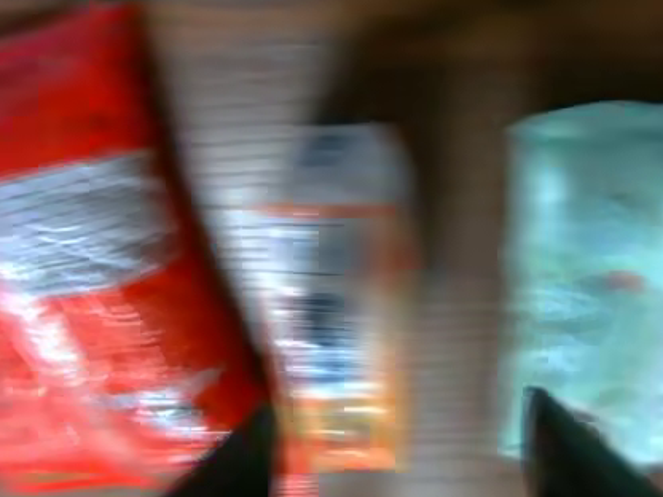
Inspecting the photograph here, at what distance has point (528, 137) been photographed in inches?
4.73

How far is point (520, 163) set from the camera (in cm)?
13.9

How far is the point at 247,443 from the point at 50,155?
0.09 metres

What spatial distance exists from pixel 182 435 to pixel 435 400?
85 mm

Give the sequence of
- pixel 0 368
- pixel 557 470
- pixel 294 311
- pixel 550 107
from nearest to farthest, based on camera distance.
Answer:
pixel 557 470, pixel 294 311, pixel 550 107, pixel 0 368

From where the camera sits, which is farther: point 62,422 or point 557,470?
point 62,422

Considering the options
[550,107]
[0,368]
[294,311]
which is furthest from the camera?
[0,368]

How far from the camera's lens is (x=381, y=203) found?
98 millimetres

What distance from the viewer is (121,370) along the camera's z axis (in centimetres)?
15.3

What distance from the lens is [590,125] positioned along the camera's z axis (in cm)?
11.4

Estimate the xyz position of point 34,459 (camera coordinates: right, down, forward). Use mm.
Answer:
(-94, 67, 176)

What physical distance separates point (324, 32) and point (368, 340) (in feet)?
0.25

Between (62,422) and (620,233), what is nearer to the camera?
(620,233)

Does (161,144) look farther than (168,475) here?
No

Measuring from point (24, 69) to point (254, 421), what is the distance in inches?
4.13

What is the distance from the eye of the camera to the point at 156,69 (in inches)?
5.41

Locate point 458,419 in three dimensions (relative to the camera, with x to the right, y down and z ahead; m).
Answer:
(0.047, 0.064, 0.188)

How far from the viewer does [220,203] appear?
154mm

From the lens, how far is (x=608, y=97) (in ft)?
0.42

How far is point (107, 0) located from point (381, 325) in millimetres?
102

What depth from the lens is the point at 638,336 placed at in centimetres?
13.5

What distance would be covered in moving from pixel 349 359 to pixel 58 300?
0.08 meters

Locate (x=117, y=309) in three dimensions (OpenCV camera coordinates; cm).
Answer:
(-5.6, 1.6, 14.5)
